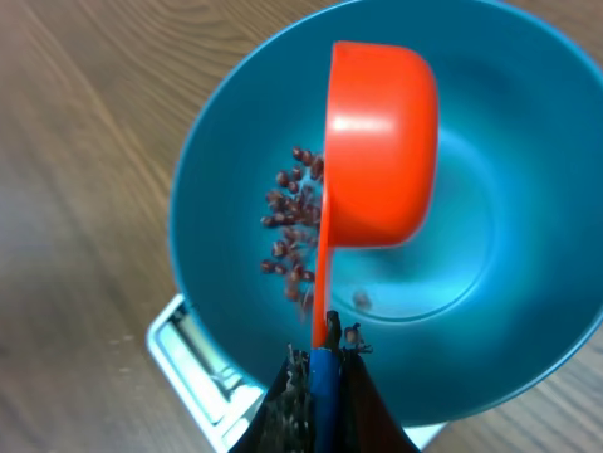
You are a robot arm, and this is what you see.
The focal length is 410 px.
Input: Find the depth of the spot at pixel (49,346). (Unit: inches)
Output: 11.6 inches
Input: What distance is there between the spot at pixel (387,53) and the orange scoop seen at (377,144) in inches?
Output: 1.1 inches
Input: distance the spot at pixel (461,170) and the spot at pixel (494,71)
(Unit: inches)
Output: 2.0 inches
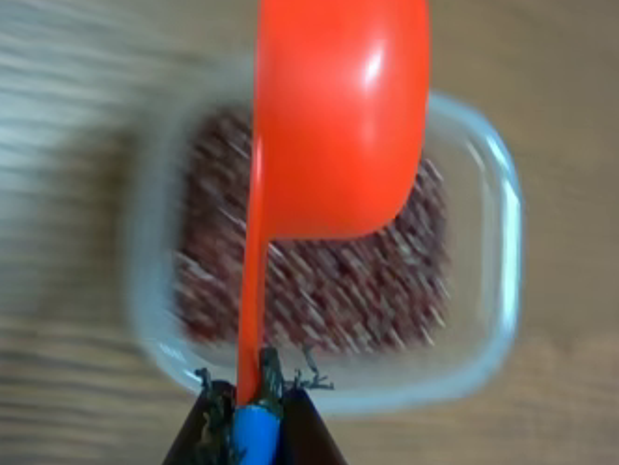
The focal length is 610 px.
Input: Find the depth of the orange scoop seen at (330,73). (Unit: inches)
Output: 4.0 inches
Input: What distance is there between the orange scoop seen at (330,73) and the spot at pixel (4,51) in inches?
Output: 6.8 inches
Input: distance the spot at pixel (21,393) and the spot at pixel (56,84)
(Unit: inches)
Output: 4.7 inches
